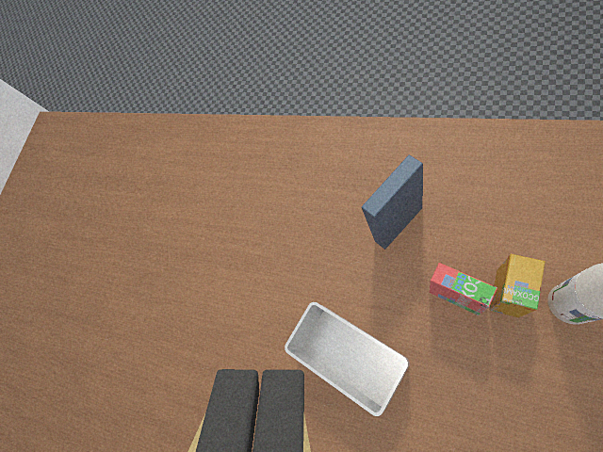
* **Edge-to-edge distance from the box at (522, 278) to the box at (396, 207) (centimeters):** 10.8 centimetres
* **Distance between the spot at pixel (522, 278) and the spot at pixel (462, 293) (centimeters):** 5.4 centimetres
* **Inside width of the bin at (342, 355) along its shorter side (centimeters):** 5.5 centimetres
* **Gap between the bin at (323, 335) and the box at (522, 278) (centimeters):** 10.2 centimetres
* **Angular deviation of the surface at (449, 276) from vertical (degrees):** 90 deg
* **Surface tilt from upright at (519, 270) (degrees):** 90 deg
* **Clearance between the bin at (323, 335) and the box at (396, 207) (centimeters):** 9.7 centimetres
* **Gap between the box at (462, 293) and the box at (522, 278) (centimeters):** 0.5 centimetres
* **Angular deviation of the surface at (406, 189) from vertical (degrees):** 0 deg
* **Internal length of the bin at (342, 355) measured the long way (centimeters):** 11.0 centimetres
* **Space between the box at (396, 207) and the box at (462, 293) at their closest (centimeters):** 6.6 centimetres
